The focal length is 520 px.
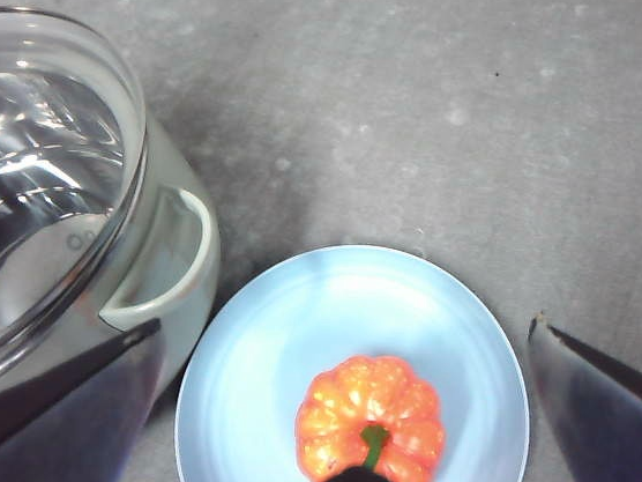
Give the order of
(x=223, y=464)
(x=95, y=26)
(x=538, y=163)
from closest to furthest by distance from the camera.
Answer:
1. (x=223, y=464)
2. (x=538, y=163)
3. (x=95, y=26)

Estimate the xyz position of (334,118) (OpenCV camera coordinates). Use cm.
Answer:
(1.1, -10.1, 42.9)

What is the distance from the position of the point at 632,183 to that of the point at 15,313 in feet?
1.444

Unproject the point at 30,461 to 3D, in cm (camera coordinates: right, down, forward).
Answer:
(-4.4, 3.4, 8.3)

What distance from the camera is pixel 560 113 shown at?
39.9 cm

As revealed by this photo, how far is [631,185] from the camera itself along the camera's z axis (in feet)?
1.185

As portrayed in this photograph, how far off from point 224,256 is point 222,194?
0.054m

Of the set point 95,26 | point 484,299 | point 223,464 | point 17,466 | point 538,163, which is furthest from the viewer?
point 95,26

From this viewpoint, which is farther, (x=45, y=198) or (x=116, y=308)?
(x=45, y=198)

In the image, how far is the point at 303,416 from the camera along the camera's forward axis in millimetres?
268

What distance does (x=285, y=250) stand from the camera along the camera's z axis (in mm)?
377

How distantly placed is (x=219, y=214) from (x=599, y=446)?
33.1 cm

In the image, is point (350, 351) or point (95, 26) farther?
point (95, 26)

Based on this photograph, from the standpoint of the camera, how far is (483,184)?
1.245 feet

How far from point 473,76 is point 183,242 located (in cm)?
28.7

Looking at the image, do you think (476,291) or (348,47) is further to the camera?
(348,47)

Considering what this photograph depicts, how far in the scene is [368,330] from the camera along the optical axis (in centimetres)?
33.9

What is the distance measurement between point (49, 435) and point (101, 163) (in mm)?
315

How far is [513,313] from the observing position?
1.090 feet

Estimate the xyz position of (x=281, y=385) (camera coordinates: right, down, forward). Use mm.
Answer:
(-25, 91, 331)

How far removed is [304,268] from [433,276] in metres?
0.085

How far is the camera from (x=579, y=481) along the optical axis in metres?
0.106

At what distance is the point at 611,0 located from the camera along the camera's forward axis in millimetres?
449
